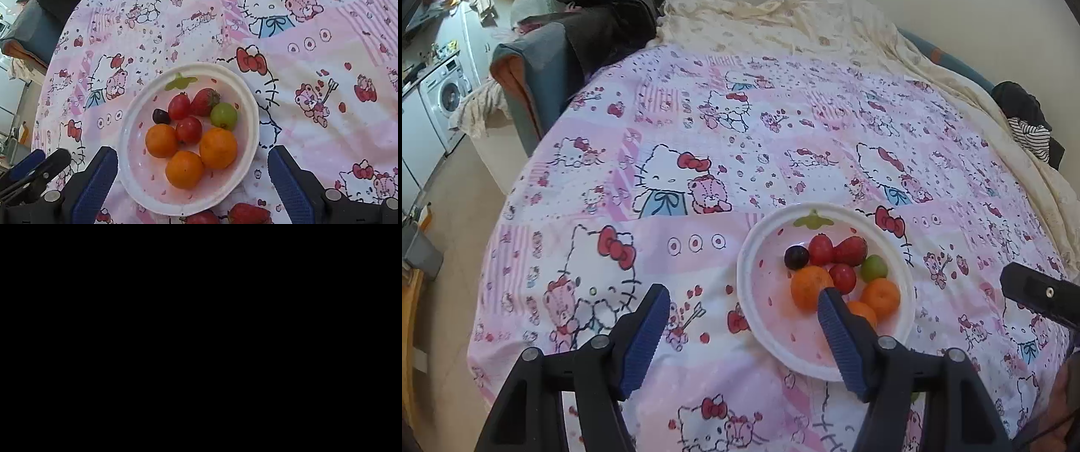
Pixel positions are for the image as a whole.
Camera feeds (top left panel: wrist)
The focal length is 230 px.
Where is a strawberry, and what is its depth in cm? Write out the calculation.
Location: (205, 101)
Edges: (194, 115), (214, 90)
Size in pixels = sqrt((214 - 194)**2 + (115 - 90)**2) = 32 px
Physical size ~ 3.9 cm
Depth = focal length * physical size / size in pixels = 230 * 3.9 / 32 = 28.0 cm
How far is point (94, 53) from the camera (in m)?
0.471
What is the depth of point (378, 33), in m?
0.190
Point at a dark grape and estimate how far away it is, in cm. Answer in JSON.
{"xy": [161, 116], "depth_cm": 30.2}
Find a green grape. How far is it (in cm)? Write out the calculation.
Location: (223, 116)
Edges: (210, 112), (237, 119)
Size in pixels = sqrt((237 - 210)**2 + (119 - 112)**2) = 28 px
Physical size ~ 3.1 cm
Depth = focal length * physical size / size in pixels = 230 * 3.1 / 28 = 25.5 cm
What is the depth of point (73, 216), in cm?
6.4
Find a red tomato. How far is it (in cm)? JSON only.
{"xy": [204, 223], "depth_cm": 20.2}
